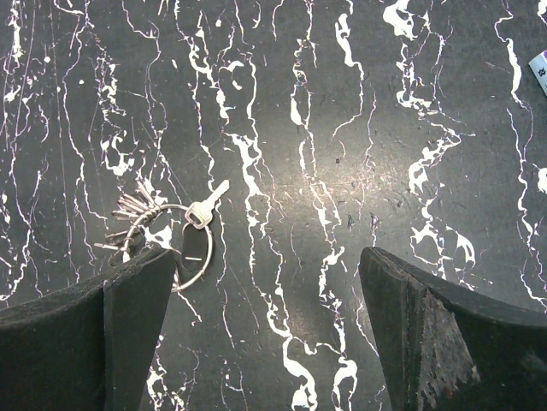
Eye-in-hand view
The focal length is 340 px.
- Please report the distance between the lens and the point at (121, 391).
- 93 millimeters.
- what is distance of the point at (406, 216) to the camera
- 300 millimeters.
- Less than 550 millimeters between the lens and the point at (209, 278)?
- Yes.
- Distance of the point at (31, 103) from the lens?
- 353 millimeters.
